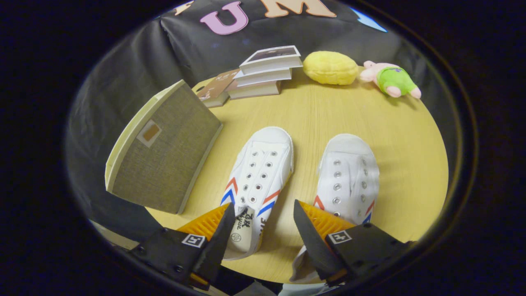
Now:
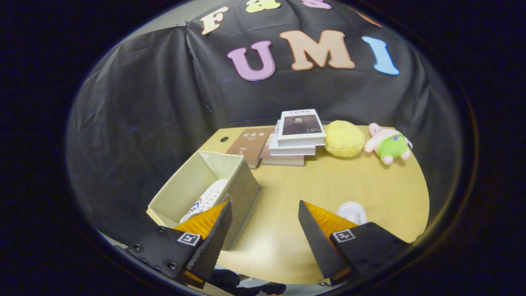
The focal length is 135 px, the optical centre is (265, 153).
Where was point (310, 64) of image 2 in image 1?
[285, 11]
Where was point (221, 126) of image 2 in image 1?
[201, 79]
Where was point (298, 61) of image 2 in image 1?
[272, 10]
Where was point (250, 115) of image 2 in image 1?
[229, 64]
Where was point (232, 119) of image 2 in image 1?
[212, 71]
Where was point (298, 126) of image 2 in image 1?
[269, 54]
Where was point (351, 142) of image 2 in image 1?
[337, 64]
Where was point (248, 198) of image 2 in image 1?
[198, 134]
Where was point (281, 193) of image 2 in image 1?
[245, 127]
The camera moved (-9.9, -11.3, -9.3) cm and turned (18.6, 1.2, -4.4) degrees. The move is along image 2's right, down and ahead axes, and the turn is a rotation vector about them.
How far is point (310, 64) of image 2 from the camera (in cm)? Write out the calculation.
In image 1: (285, 11)
Lens distortion: too large to triangulate
Depth ~ 55.5 cm
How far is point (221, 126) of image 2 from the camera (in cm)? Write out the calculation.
In image 1: (201, 79)
Lens distortion: too large to triangulate
Depth ~ 109.1 cm
